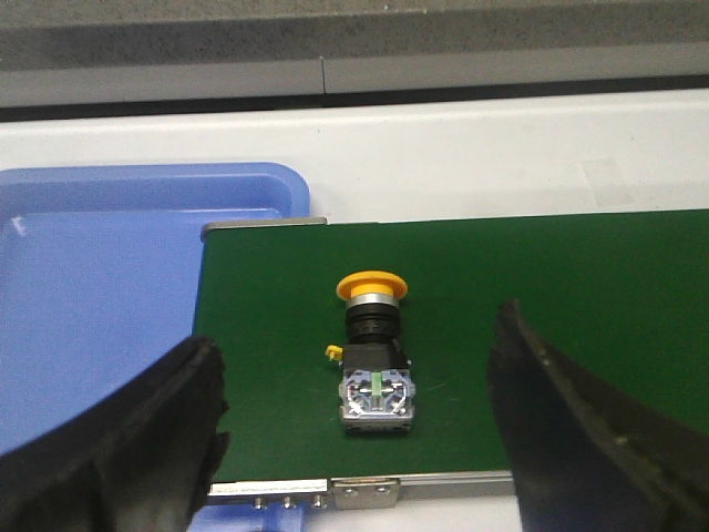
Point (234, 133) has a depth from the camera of 18.8 in.
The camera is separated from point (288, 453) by 10.5 in.
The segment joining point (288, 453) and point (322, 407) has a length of 1.1 in.
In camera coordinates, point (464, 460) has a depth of 10.4 in.
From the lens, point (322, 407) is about 11.0 in away.
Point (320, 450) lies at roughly 10.5 in from the camera.
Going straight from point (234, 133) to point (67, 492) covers 17.2 in.
